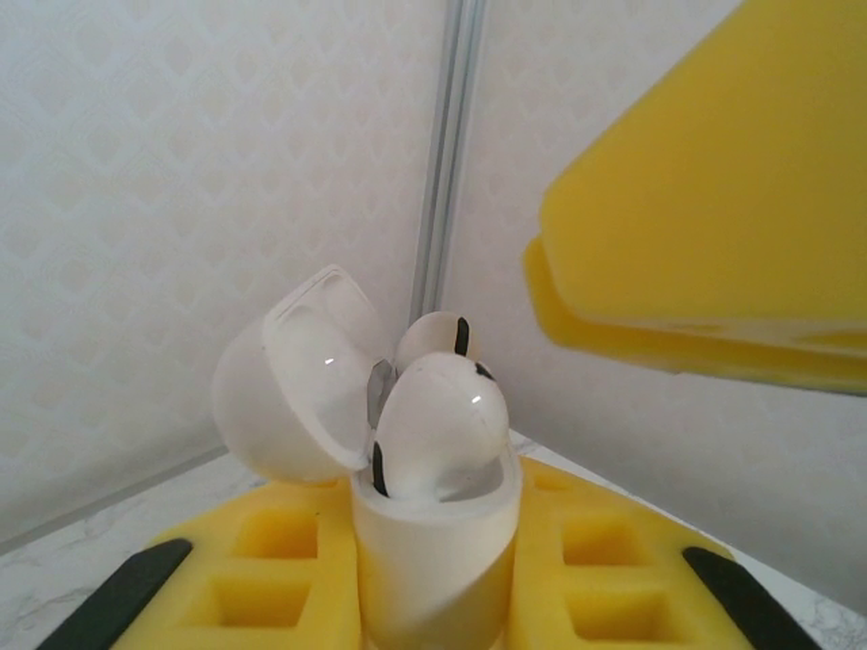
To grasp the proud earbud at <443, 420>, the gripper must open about 0.016 metres.
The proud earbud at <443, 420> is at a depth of 0.060 metres.
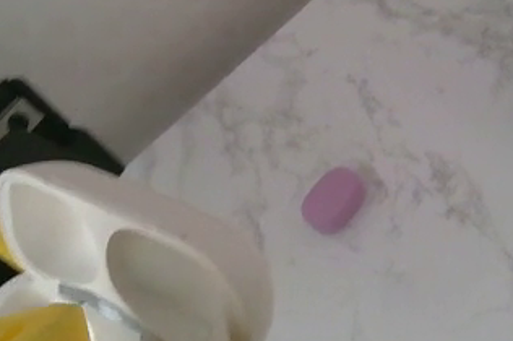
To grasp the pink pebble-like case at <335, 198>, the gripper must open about 0.043 metres.
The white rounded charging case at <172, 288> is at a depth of 0.092 metres.
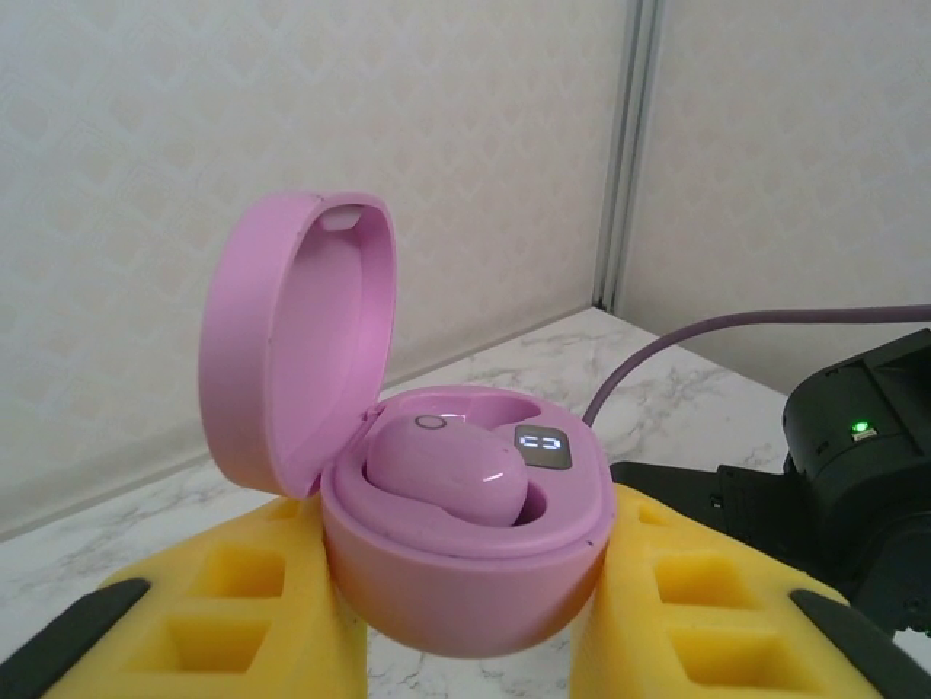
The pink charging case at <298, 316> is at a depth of 0.085 metres.
